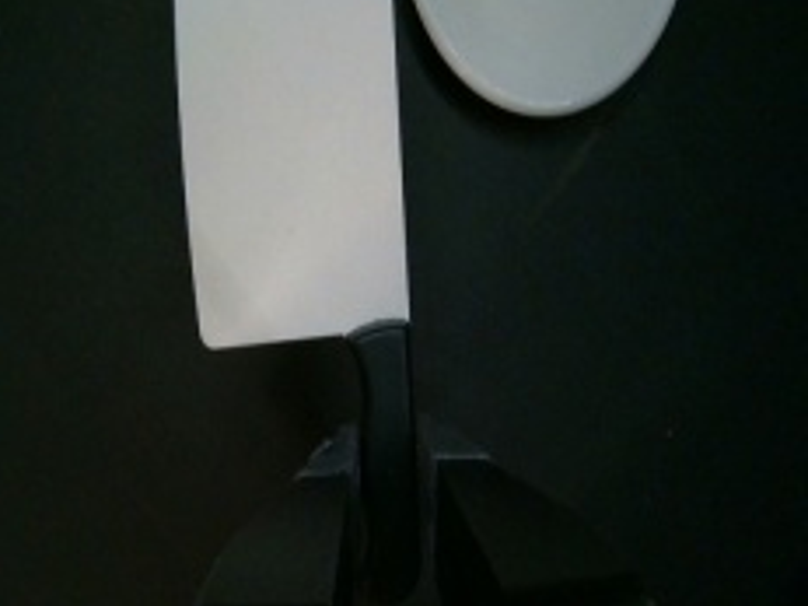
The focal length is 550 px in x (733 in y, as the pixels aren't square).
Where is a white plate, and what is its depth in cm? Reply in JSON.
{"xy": [536, 26], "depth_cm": 17.4}
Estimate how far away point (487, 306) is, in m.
0.189
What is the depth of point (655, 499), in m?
0.195
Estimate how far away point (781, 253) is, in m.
0.191
